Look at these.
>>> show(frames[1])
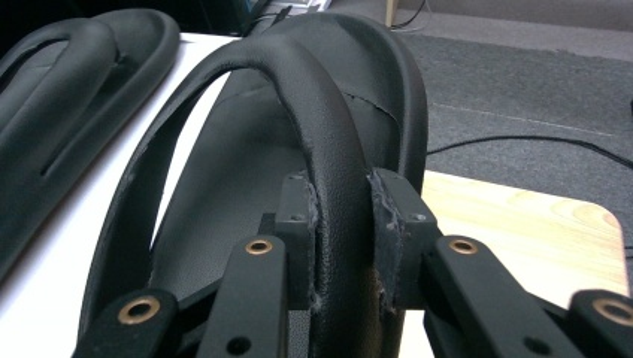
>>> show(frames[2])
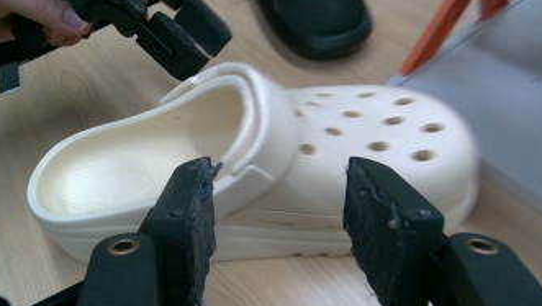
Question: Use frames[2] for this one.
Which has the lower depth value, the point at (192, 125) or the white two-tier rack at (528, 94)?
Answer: The point at (192, 125)

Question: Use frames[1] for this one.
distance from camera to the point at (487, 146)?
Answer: Approximately 111.5 cm

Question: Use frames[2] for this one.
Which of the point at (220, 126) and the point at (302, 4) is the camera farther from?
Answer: The point at (302, 4)

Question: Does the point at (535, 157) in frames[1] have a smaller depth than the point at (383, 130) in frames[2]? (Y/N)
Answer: N

